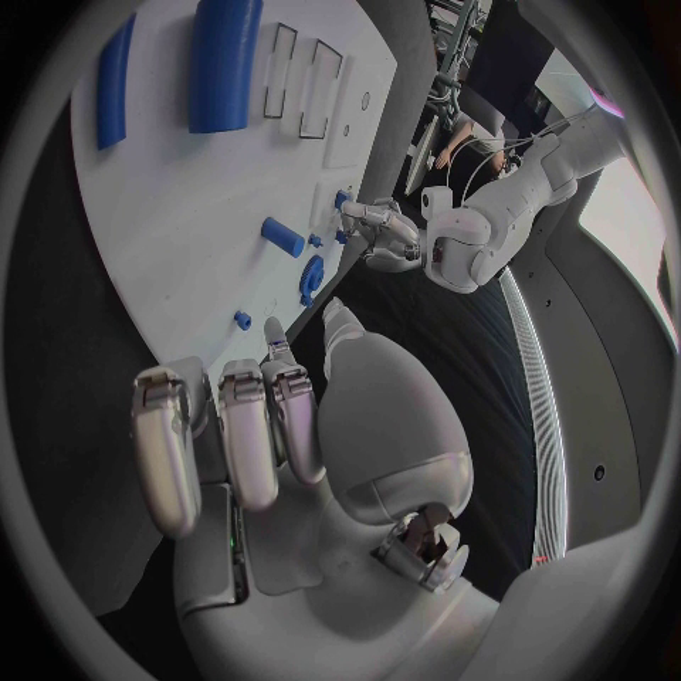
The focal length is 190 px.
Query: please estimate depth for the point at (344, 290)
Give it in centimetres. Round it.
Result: 105 centimetres
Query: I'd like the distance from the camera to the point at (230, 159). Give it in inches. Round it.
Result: 4 inches
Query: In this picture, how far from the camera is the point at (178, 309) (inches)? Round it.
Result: 4 inches
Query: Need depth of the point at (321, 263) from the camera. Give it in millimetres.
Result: 317 millimetres
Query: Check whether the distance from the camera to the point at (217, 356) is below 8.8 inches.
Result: Yep
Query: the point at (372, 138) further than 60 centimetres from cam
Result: Nope
